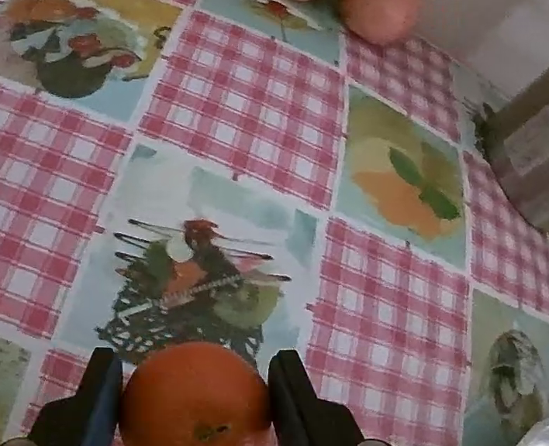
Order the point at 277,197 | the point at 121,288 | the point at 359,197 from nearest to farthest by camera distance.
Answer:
the point at 121,288, the point at 277,197, the point at 359,197

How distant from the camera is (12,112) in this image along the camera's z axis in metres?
0.228

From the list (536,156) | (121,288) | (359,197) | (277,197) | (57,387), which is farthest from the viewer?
(536,156)

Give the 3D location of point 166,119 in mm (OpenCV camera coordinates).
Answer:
(-62, -61, 269)

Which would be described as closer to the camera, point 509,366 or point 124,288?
point 124,288

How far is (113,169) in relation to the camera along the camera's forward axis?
242mm

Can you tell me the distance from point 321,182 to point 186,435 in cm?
22.1

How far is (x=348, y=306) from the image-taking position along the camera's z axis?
0.271 m

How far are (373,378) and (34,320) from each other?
0.185m

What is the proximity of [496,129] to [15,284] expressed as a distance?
40.7 centimetres

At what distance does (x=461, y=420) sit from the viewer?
0.909 ft

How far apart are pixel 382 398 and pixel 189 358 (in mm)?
187

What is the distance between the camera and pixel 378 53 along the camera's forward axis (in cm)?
39.8

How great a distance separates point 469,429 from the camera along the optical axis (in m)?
0.277

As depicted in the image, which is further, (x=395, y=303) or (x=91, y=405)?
(x=395, y=303)

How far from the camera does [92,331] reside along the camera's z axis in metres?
0.205

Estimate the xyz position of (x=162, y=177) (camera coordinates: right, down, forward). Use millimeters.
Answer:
(-60, -25, 253)

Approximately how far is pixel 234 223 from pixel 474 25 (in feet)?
1.141

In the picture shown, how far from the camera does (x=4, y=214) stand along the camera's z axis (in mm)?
206

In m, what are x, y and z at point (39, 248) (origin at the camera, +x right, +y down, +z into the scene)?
(-0.111, 0.012, 0.208)

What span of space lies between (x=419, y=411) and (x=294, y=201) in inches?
5.86

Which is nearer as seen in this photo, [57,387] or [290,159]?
[57,387]

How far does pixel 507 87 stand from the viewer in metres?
0.482
